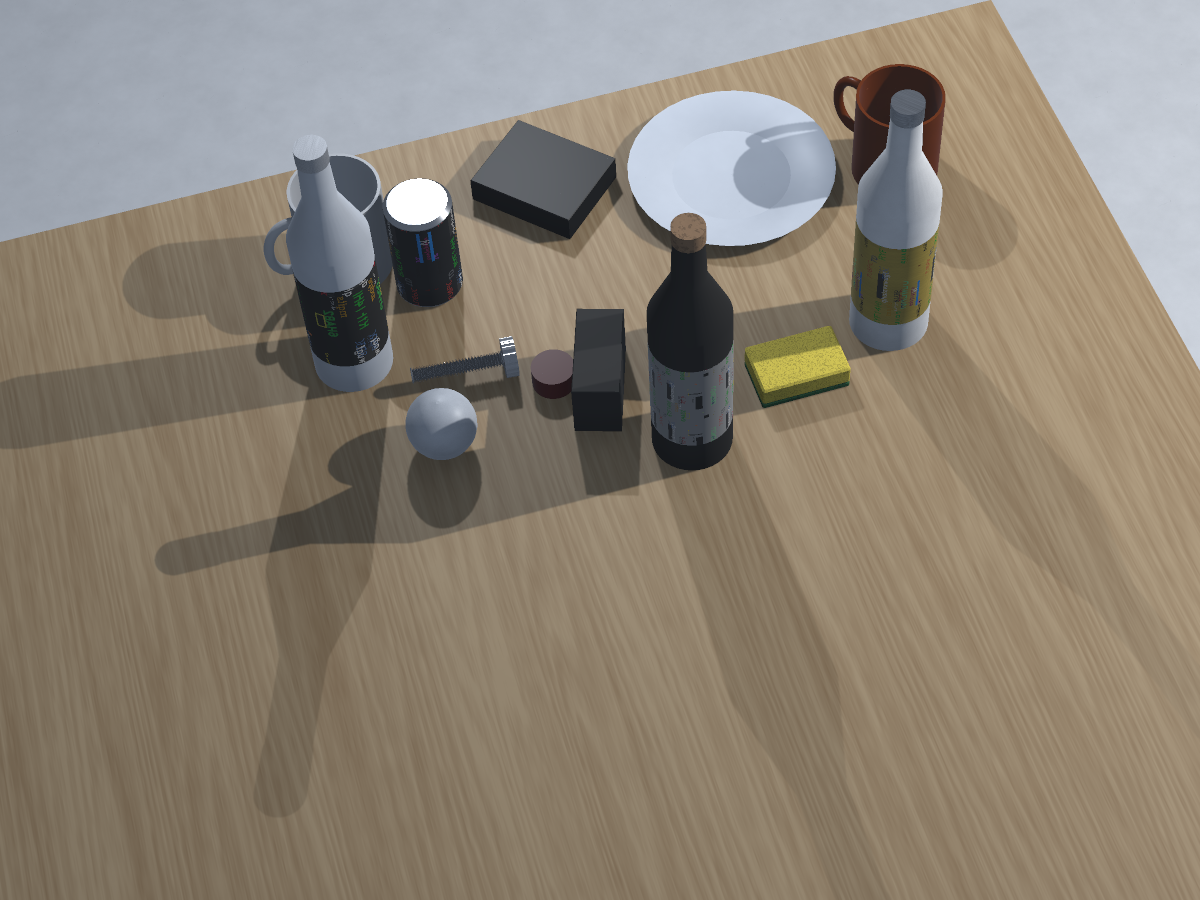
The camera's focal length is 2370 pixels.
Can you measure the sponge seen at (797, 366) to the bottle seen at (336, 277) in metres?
It comes to 0.44m.
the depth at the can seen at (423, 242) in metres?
It's 2.24m away.
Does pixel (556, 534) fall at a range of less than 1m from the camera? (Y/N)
N.
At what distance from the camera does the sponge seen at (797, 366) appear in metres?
I'd estimate 2.22m.
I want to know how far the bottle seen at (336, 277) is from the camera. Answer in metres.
The bottle seen at (336, 277) sits about 2.13m away.
